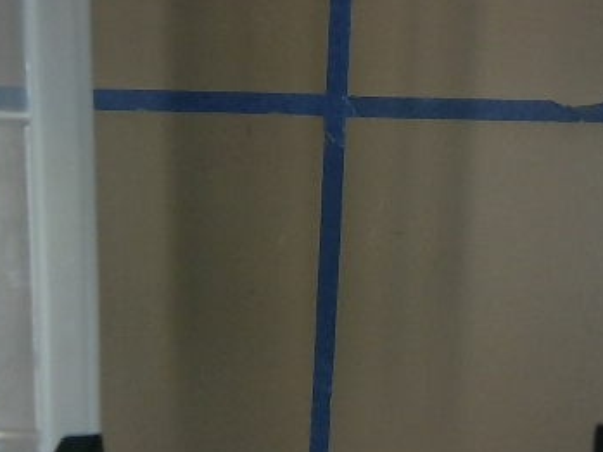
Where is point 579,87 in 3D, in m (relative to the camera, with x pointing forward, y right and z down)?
(0.373, 0.129, -0.065)

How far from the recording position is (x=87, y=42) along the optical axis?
355 mm

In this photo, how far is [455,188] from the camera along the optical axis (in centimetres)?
38.3

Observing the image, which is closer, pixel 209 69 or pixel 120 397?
pixel 209 69

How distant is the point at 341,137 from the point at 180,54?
0.083 m

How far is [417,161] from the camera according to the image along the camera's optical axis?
37.9 cm

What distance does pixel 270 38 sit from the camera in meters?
0.359

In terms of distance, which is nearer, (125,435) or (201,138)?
(201,138)

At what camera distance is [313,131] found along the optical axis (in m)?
0.372

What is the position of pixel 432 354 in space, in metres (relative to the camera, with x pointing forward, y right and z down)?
(0.406, 0.065, 0.063)

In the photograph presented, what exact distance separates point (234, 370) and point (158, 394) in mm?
40

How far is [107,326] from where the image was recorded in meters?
0.393

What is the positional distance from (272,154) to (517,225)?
0.123 m

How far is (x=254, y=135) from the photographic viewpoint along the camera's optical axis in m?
0.371

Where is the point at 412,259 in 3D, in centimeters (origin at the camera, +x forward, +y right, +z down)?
(39.2, 5.3, 1.6)

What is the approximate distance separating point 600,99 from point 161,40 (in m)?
0.205

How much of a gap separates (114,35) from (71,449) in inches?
9.92

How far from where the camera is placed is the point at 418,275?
39.4 centimetres

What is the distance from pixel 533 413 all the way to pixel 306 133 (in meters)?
0.184

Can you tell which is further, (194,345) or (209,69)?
(194,345)

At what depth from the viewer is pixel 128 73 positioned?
0.360m
